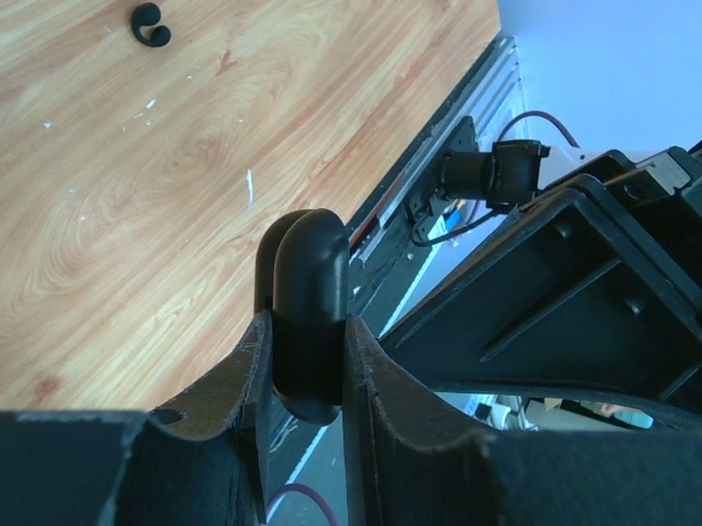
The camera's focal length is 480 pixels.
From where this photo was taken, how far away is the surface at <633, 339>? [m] 0.146 m.
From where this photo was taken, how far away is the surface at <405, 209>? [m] 0.598 m.
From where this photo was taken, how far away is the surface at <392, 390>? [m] 0.092 m.
